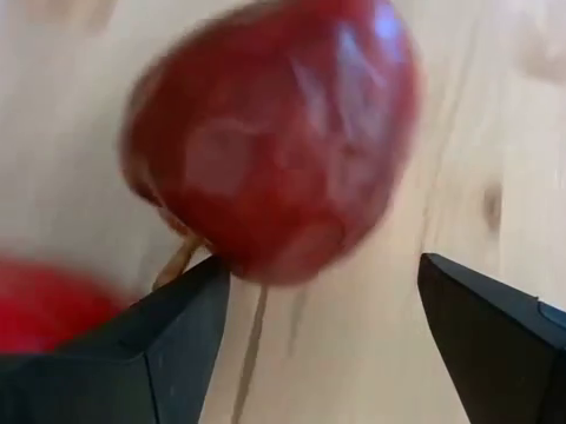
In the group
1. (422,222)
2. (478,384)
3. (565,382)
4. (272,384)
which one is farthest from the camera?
(422,222)

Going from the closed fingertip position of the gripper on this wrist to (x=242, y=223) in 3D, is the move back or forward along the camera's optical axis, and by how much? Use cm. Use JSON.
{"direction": "back", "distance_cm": 1.9}

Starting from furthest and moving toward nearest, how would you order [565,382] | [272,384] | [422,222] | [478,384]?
[422,222] > [272,384] > [478,384] > [565,382]

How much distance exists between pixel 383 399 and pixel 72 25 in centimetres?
20.0

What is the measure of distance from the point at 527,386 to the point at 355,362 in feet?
0.260

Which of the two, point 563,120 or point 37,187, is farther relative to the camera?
point 563,120

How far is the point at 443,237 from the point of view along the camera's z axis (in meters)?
0.152

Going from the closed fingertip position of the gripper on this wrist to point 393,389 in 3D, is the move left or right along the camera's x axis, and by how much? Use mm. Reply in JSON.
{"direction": "right", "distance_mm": 25}

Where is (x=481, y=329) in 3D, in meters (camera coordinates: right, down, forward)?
(0.040, 0.024, 0.075)

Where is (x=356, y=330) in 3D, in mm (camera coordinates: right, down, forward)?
(27, 44, 140)

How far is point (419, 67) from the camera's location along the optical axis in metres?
0.176

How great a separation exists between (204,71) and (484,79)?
0.148m

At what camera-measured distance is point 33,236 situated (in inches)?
5.62

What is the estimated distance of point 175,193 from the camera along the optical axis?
90 mm

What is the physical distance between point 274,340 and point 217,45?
9.8 cm

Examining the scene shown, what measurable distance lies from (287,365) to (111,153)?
4.17 inches

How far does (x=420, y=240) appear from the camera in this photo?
151 millimetres

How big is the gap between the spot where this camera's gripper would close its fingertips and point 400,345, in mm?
52

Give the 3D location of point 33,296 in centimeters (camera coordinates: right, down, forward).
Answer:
(-8.3, 2.8, 12.9)

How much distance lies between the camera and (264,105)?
0.274 feet

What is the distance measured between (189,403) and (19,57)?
0.538 feet

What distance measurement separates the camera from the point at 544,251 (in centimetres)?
15.3

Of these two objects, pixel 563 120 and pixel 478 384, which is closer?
pixel 478 384

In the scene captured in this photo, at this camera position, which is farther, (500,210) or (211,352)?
(500,210)

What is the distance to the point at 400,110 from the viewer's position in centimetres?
10.3

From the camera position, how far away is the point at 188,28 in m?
0.174

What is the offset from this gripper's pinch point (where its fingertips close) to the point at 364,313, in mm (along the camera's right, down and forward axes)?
(16, 20, 33)
